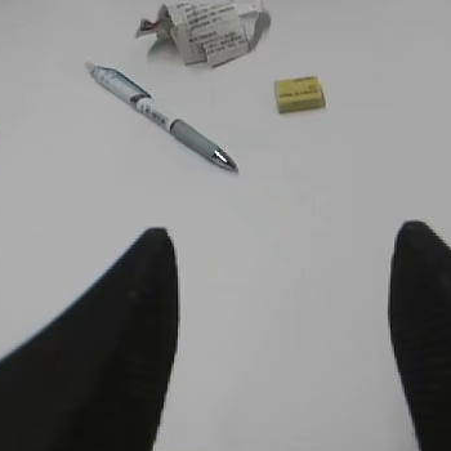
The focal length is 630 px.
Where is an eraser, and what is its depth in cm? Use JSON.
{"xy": [297, 94], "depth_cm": 43.7}
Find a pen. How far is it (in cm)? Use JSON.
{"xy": [128, 90], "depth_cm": 44.8}
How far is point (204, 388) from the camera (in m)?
0.334
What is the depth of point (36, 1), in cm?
51.8
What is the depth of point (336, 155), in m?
0.419
